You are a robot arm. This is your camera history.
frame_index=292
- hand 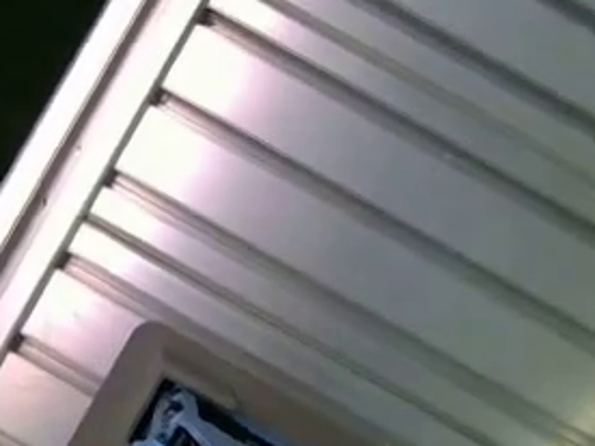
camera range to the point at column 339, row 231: 36.4 cm.
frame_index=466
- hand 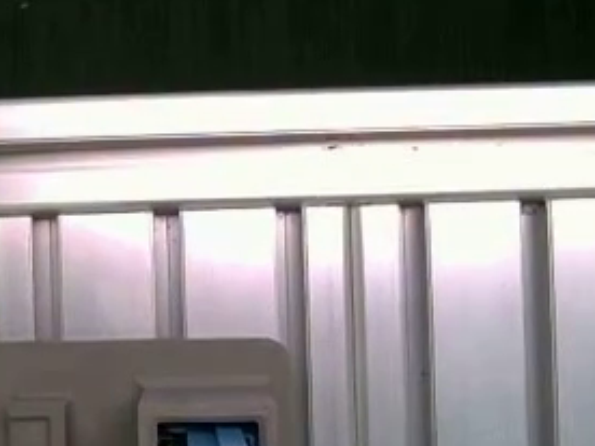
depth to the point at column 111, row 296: 27.0 cm.
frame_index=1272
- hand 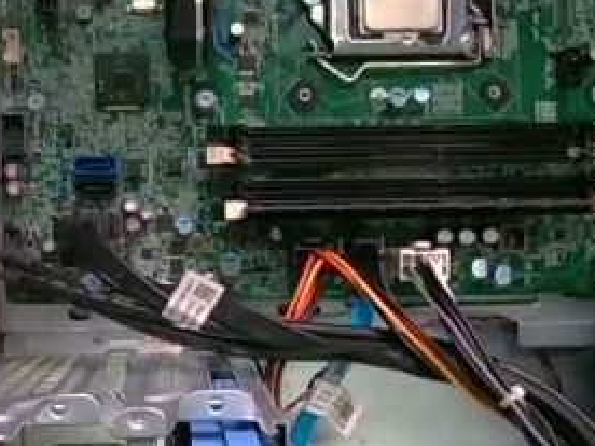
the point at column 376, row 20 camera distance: 34.2 cm.
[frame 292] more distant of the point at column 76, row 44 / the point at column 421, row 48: The point at column 76, row 44.
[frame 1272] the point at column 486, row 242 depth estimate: 34.4 cm.
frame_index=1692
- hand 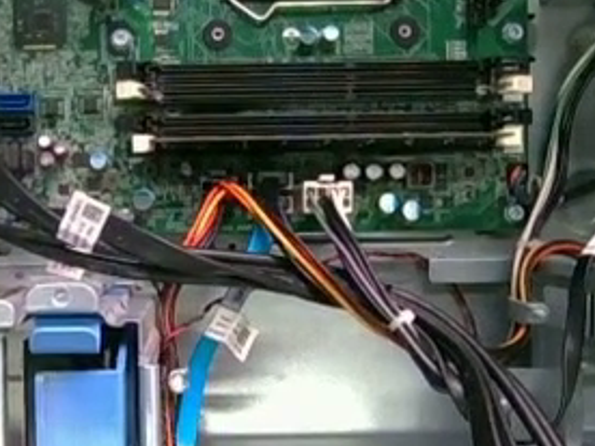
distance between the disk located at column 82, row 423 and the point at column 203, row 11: 19.8 cm.
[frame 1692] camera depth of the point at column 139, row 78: 32.5 cm.
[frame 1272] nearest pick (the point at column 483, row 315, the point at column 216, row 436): The point at column 216, row 436.
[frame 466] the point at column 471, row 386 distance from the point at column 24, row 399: 14.3 cm.
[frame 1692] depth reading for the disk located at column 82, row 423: 20.0 cm.
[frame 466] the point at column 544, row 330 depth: 28.9 cm.
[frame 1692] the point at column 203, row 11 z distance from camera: 34.5 cm.
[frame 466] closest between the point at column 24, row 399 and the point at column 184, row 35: The point at column 24, row 399.
